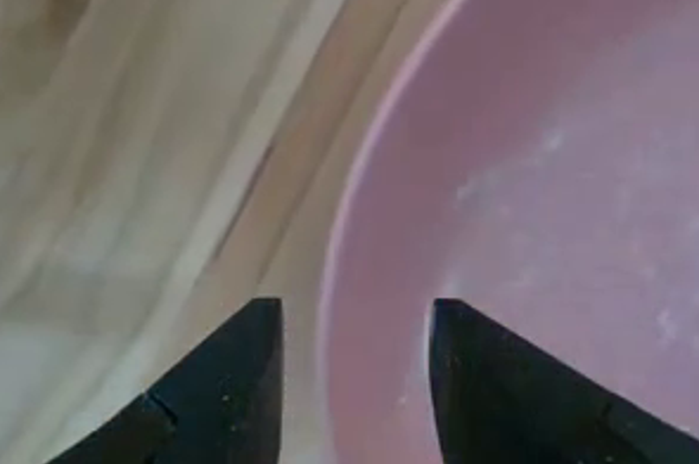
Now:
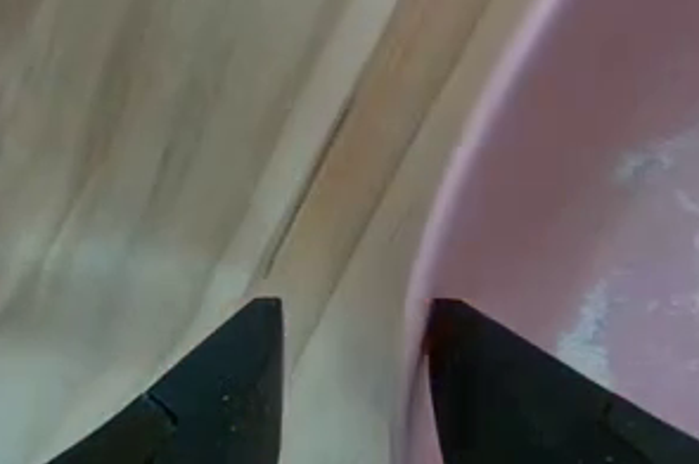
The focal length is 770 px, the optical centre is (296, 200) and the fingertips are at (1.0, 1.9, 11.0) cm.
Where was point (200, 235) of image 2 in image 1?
[164, 240]
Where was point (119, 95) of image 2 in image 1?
[111, 133]
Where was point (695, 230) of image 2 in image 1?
[513, 234]
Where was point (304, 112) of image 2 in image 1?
[242, 147]
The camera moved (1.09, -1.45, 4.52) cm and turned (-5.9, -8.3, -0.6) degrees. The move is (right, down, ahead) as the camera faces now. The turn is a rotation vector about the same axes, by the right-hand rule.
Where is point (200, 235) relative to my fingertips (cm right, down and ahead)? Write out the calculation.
Same point in image 1: (164, 240)
Lens distortion: small
With the camera's turn undone = (164, 240) rotated by (5.9, 8.3, 0.6) degrees = (277, 160)
Disparity in x = 277 - 200 = 77 px
Pixels from centre = 277 - 296 = -19 px
Depth = (focal length * move right - pixels from centre * move ahead) / disparity = (770 * 1.09 - (-19) * 4.52) / 77 = (839.3 - (-85.88)) / 77 = 925.18 / 77 = 12.0 cm
Right of the camera = (x - centre x) * depth / focal length = (200 - 296) * 12.0 / 770 = -1.5 cm
Down from the camera = (y - centre y) * depth / focal length = (235 - 200) * 12.0 / 770 = 0.5 cm
Offset = (right, down, depth) - fingertips = (-1.5, 0.5, 12.0) - (1.0, 1.9, 11.0) = (-2.5, -1.4, 1.0) cm
Between the fingers? maybe
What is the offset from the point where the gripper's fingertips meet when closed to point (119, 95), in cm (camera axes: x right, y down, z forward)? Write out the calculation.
Same point in image 1: (111, 133)
Lens distortion: small
With the camera's turn undone = (111, 133) rotated by (5.9, 8.3, 0.6) degrees = (225, 53)
Disparity in x = 225 - 119 = 106 px
Pixels from centre = 225 - 296 = -71 px
Depth = (focal length * move right - pixels from centre * move ahead) / disparity = (770 * 1.09 - (-71) * 4.52) / 106 = (839.3 - (-320.92)) / 106 = 1160.22 / 106 = 10.9 cm
Right of the camera = (x - centre x) * depth / focal length = (119 - 296) * 10.9 / 770 = -2.5 cm
Down from the camera = (y - centre y) * depth / focal length = (95 - 200) * 10.9 / 770 = -1.5 cm
Offset = (right, down, depth) - fingertips = (-2.5, -1.5, 10.9) - (1.0, 1.9, 11.0) = (-3.5, -3.4, -0.1) cm
Between the fingers? no
